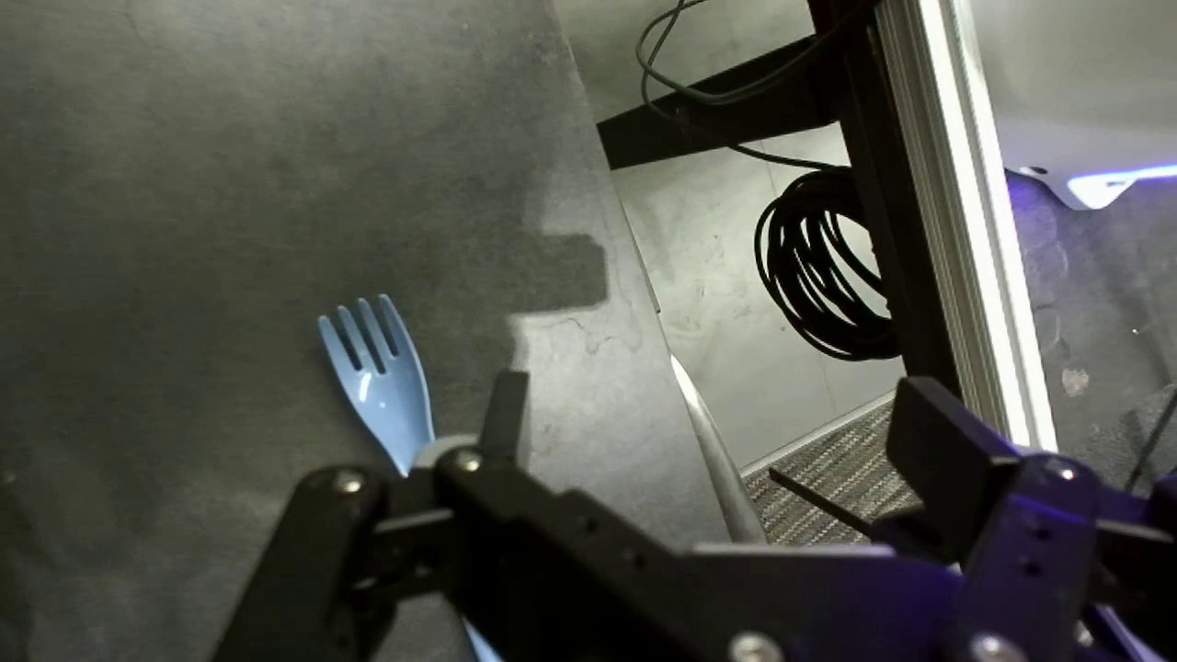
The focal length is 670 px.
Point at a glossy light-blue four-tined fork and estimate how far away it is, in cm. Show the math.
Pixel: (391, 396)
Endpoints: (350, 400), (421, 368)
Size in pixels = √((421 − 350)² + (400 − 368)²) = 78 px
Physical size ≈ 2.6 cm
Distance from the camera = focal length × physical size / size in pixels = 670 × 2.6 / 78 = 22.3 cm
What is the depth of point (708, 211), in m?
1.301
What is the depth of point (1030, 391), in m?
0.318
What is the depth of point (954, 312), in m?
0.318
